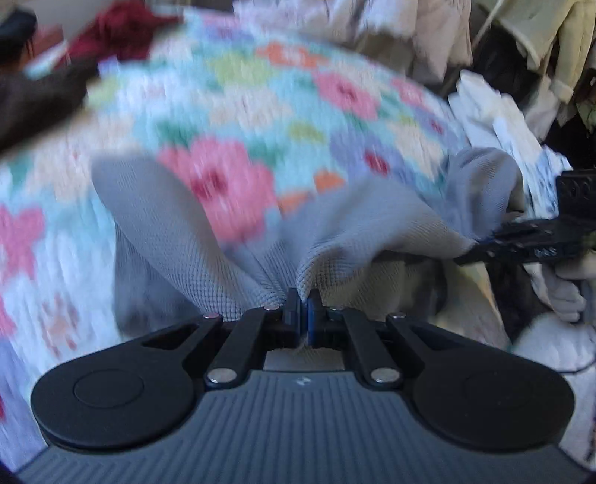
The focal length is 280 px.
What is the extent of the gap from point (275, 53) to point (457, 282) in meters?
0.597

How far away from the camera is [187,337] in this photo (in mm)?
81

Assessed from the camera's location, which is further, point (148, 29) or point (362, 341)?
point (148, 29)

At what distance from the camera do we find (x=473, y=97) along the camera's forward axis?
616 millimetres

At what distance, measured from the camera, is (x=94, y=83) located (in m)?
0.325

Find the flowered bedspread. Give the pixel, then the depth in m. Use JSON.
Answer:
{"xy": [261, 92], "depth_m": 0.430}

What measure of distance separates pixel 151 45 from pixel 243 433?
0.678m

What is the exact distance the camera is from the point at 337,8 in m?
0.630

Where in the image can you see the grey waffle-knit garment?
(178, 231)

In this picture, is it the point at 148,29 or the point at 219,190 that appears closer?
the point at 219,190

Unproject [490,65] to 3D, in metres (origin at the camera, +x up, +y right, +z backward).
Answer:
(0.692, 0.780, -0.799)

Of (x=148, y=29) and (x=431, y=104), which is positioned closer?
(x=148, y=29)

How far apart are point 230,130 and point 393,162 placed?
10.05 inches

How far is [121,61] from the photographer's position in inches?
14.89

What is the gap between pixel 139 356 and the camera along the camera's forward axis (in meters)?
0.061

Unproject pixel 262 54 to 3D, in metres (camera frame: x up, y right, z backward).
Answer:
(0.401, -0.088, -0.532)

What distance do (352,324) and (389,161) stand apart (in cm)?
38.5

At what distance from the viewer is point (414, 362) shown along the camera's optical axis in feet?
0.219

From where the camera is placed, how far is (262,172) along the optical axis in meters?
0.322
